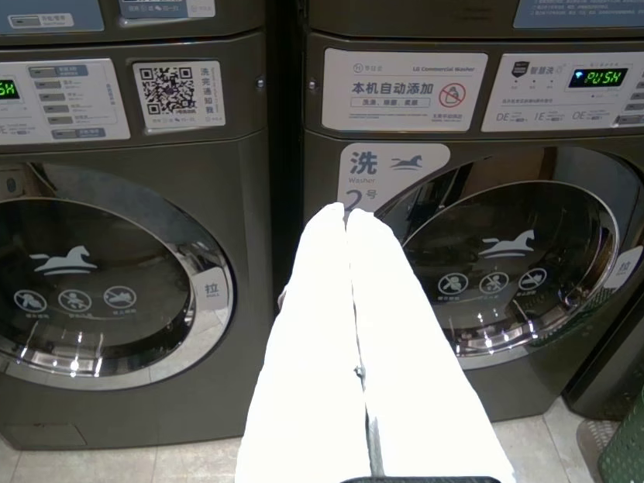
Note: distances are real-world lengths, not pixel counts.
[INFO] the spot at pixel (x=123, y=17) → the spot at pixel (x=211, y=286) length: 45.1cm
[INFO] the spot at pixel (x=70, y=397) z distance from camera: 102.8cm
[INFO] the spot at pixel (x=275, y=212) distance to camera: 82.5cm
